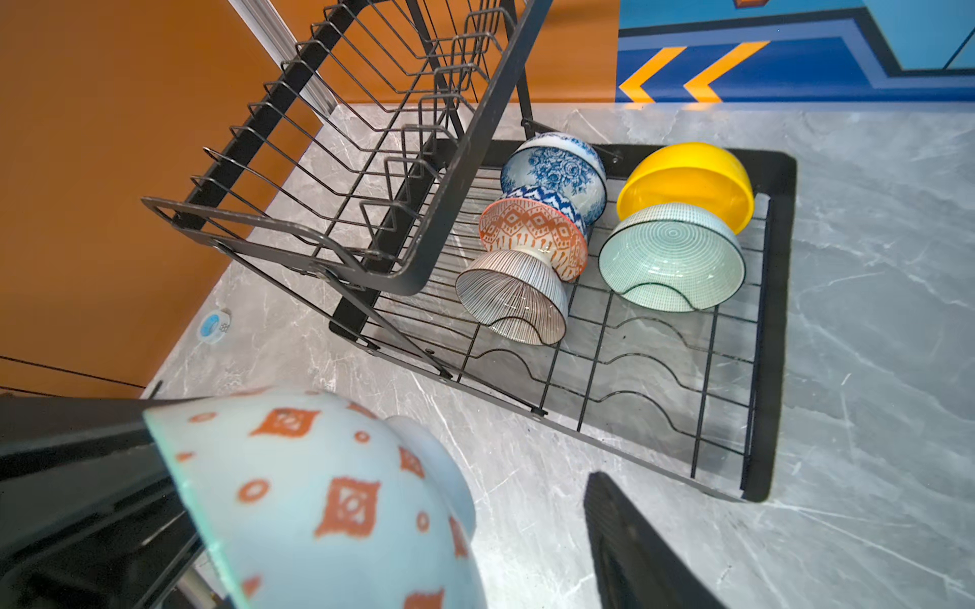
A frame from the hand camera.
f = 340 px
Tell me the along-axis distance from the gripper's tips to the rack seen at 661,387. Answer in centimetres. 19 centimetres
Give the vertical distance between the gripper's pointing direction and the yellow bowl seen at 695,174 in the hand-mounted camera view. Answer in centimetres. 4 centimetres up
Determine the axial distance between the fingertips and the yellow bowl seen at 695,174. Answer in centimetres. 24 centimetres
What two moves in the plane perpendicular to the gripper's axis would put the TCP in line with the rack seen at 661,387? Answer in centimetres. 18 centimetres right; 13 centimetres down
